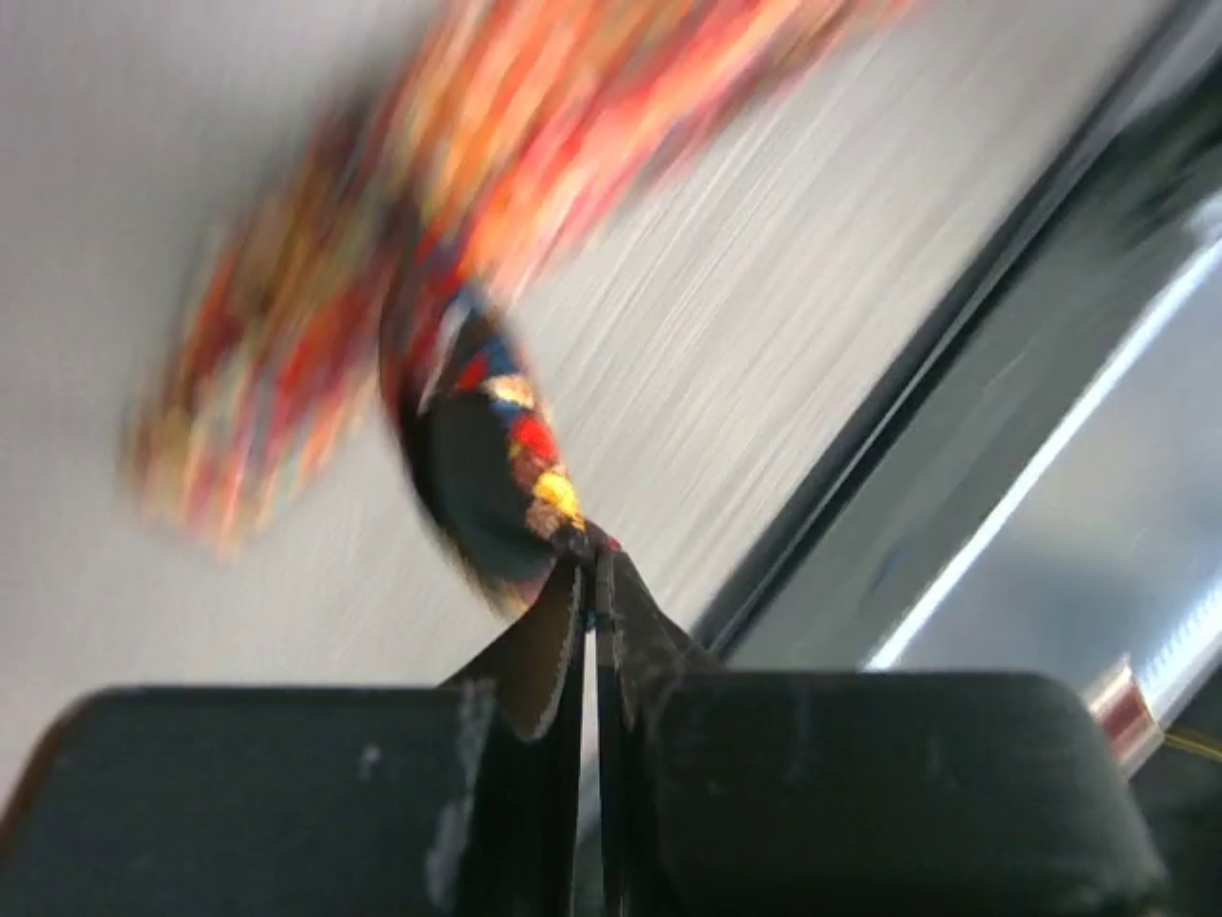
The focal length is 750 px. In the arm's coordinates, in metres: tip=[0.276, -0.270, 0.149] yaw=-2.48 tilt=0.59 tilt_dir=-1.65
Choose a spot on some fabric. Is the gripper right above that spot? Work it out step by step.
Fabric: pixel (531, 113)
Spot straight below the gripper: (430, 352)
Error right in the picture ≈ 0.042 m
Error up in the picture ≈ 0.078 m
Picture right, in the arm's axes = (cos(yaw), sin(yaw)) = (cos(-2.48), sin(-2.48)) = (-0.789, -0.614)
Picture up, in the arm's axes = (-sin(yaw), cos(yaw)) = (0.614, -0.789)
Move = error right * picture right + error up * picture up = 0.042 * (-0.789, -0.614) + 0.078 * (0.614, -0.789) = (0.015, -0.087) m
Target = tip + move = (0.276, -0.270) + (0.015, -0.087) = (0.291, -0.357) m
Distance to move = sqrt(0.015^2 + (-0.087)^2) = 0.088 m
Lined up (within 0.02 m)? 0.088 >= 0.02, so no
